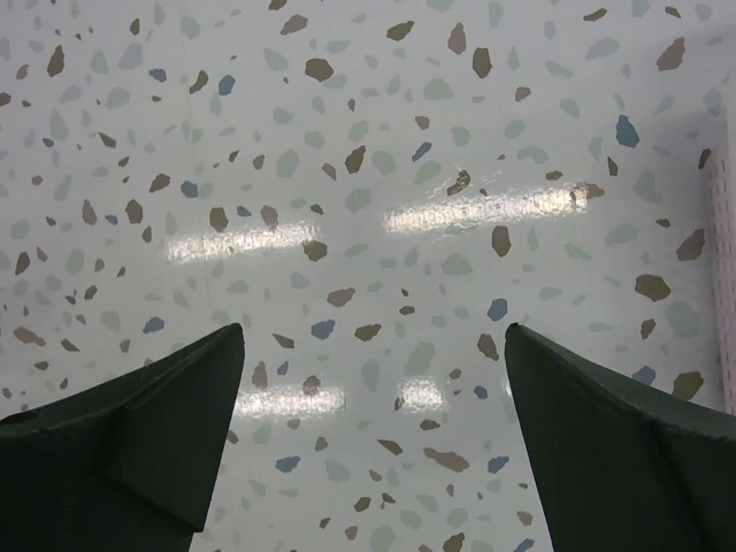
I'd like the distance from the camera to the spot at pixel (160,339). 0.34 metres
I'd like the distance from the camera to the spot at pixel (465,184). 0.30 metres
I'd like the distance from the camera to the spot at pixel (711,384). 0.28 metres
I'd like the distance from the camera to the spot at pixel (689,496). 0.06 metres
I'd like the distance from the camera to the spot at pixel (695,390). 0.28 metres
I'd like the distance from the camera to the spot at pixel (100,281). 0.35 metres
